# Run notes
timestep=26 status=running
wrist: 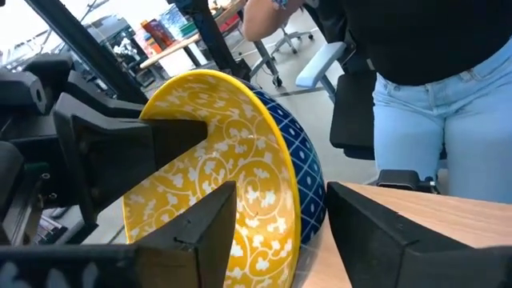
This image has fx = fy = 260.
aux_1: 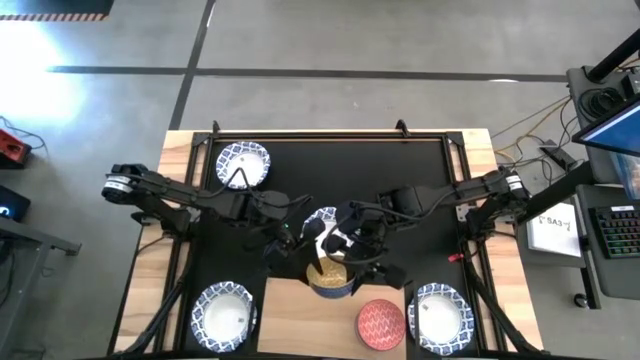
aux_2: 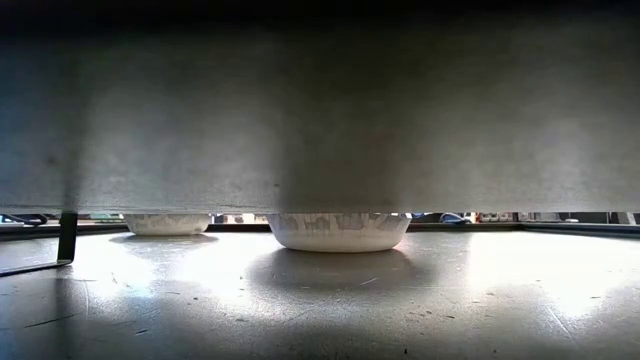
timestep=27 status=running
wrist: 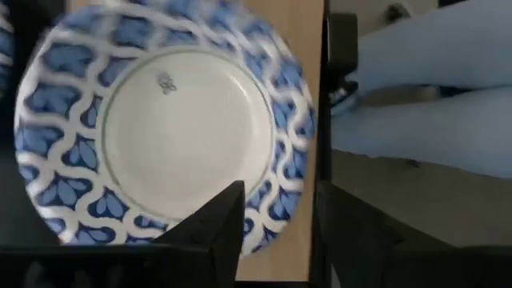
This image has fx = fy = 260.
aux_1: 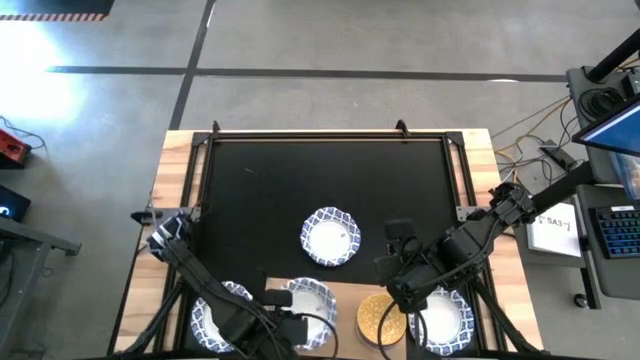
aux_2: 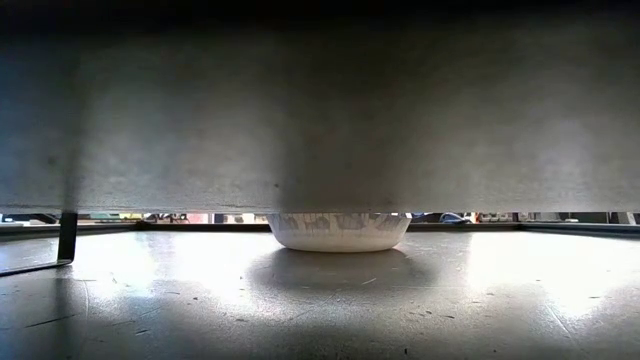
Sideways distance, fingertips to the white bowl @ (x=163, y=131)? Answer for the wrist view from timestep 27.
left by 3.4 inches
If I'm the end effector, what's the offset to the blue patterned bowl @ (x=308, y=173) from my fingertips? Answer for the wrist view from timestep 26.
right by 0.4 inches, up by 0.4 inches, back by 0.2 inches
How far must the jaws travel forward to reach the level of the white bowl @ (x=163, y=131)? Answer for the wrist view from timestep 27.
4.0 inches
